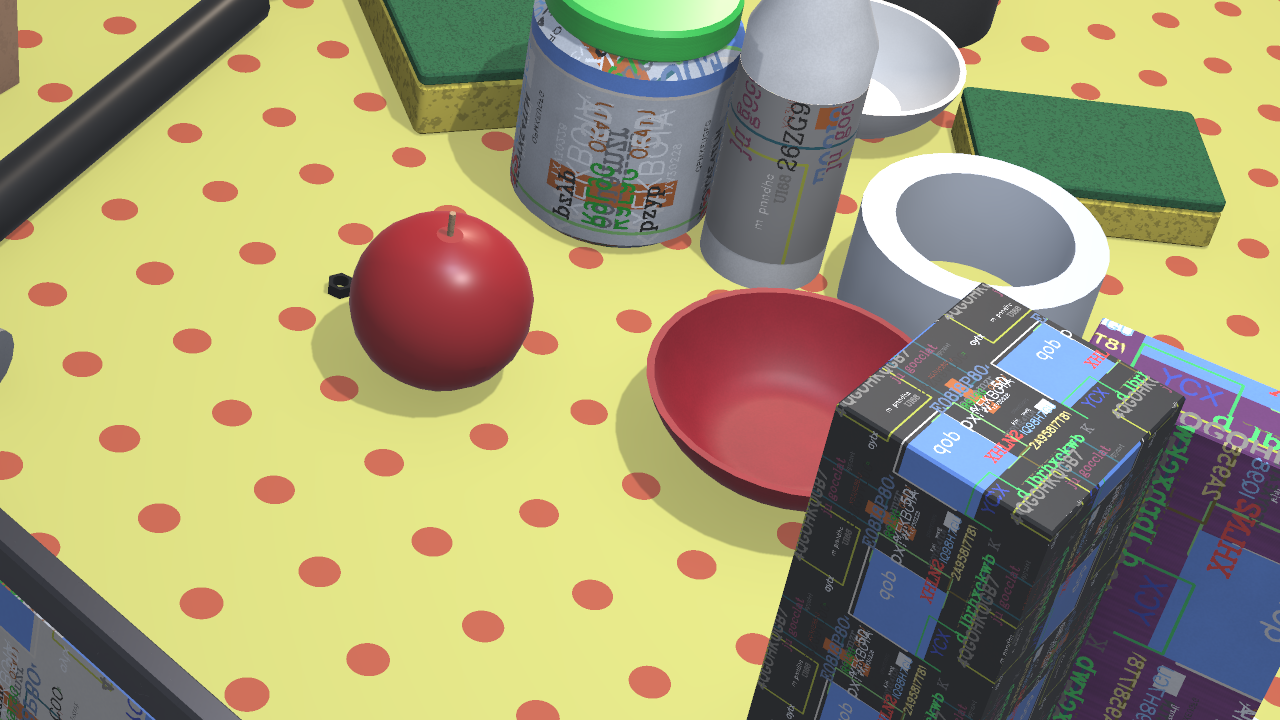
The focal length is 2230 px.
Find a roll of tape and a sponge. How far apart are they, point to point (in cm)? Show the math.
Roll of tape: at (975, 232), depth ≈ 97.2 cm
Sponge: at (1102, 159), depth ≈ 101.6 cm
Gap across the image ≈ 7.4 cm
Depth gap = 101.6 − 97.2 = 4.4 cm
Straight-line distance = √(gap across the image² + depth gap²) = √(7.4² + 4.4²) = 8.6 cm
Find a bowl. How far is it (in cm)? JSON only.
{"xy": [763, 384], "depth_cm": 89.4}
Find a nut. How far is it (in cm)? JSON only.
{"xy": [338, 282], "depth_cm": 90.5}
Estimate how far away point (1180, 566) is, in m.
0.687
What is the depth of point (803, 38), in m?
0.872
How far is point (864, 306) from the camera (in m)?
0.920
